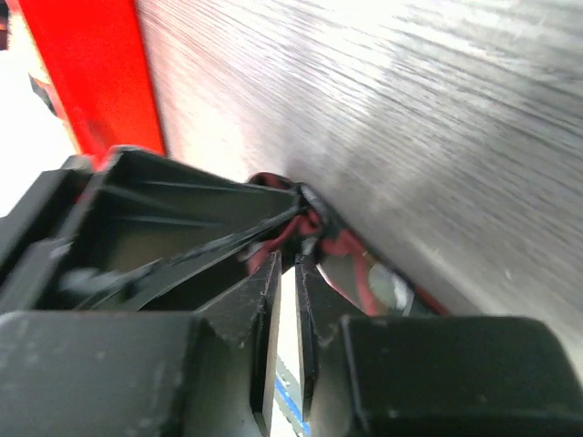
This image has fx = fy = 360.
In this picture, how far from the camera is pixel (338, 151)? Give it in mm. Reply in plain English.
It's 139 millimeters away.
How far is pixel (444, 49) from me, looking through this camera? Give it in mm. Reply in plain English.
I'd estimate 89 millimeters.
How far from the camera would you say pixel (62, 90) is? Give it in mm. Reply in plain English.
It's 259 millimeters away.
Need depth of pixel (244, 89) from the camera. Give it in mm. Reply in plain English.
That's 181 millimeters.
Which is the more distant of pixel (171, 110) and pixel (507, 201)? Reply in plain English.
Pixel (171, 110), I'd say.
